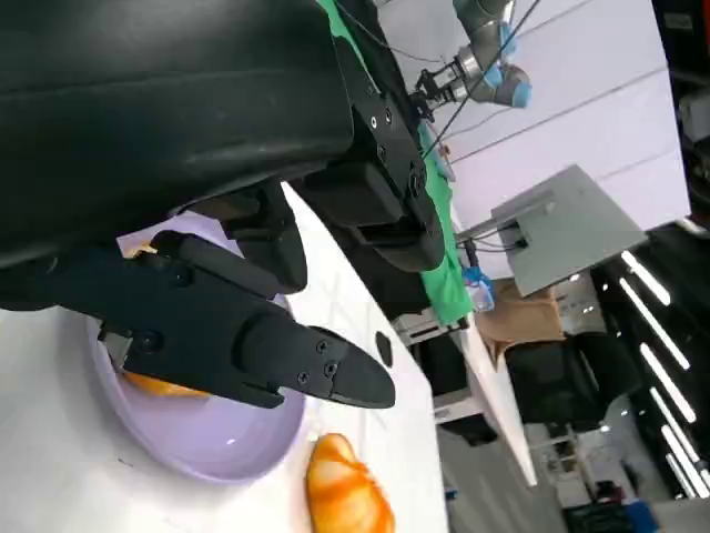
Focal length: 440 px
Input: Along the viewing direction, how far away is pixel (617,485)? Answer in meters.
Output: 5.081m
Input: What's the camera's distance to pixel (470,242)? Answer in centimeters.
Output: 162.7cm
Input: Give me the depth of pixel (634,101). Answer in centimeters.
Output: 194.2cm
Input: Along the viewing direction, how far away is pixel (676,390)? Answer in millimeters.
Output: 4984mm
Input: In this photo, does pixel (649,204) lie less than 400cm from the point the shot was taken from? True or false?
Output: true
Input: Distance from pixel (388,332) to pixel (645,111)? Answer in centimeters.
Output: 192.7cm
